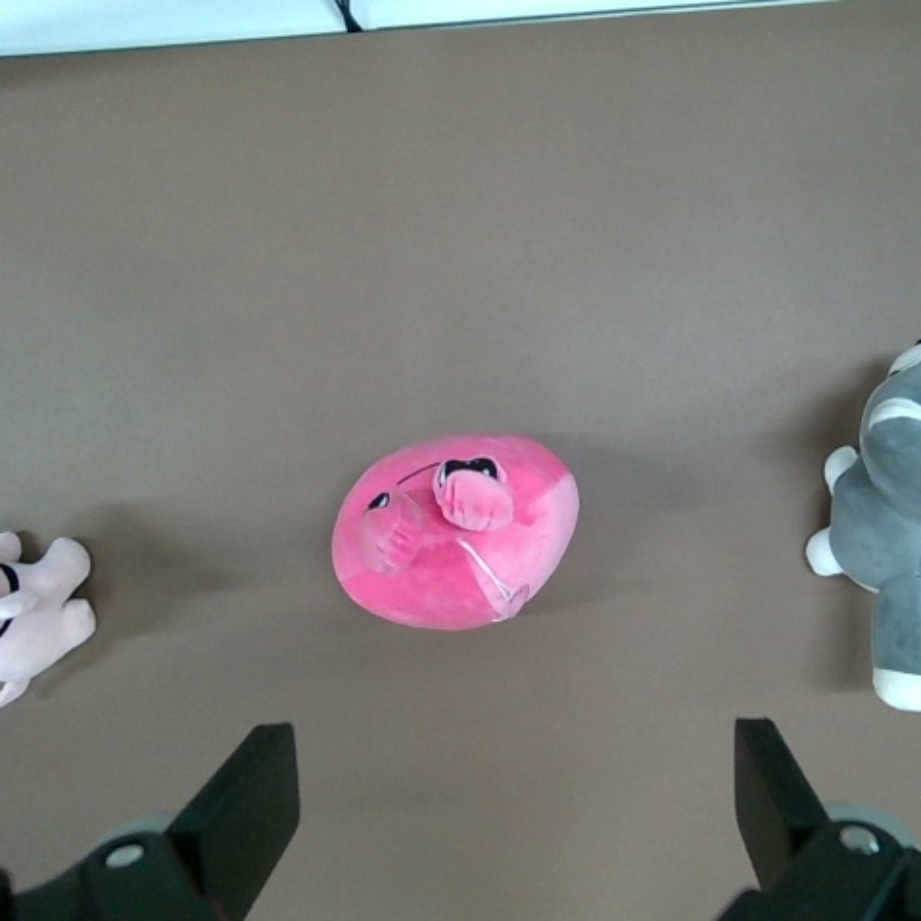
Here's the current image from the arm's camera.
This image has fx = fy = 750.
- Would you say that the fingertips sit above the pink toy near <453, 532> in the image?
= no
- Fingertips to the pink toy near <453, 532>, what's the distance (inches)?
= 13.2
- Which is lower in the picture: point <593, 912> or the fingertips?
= point <593, 912>
